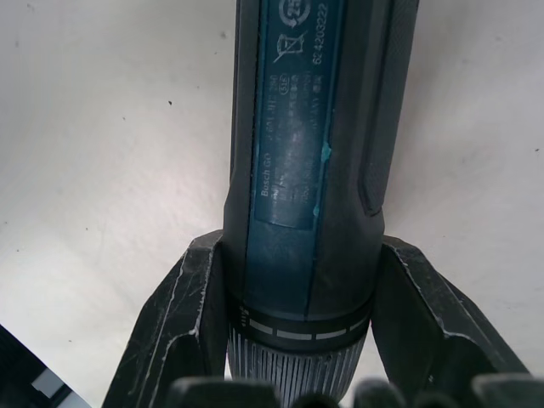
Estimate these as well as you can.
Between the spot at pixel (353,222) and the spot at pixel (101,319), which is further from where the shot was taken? spot at pixel (101,319)
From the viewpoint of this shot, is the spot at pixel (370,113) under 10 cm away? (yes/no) Yes
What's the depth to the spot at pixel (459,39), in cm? 7.9
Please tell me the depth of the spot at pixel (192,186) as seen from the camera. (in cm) 10.8
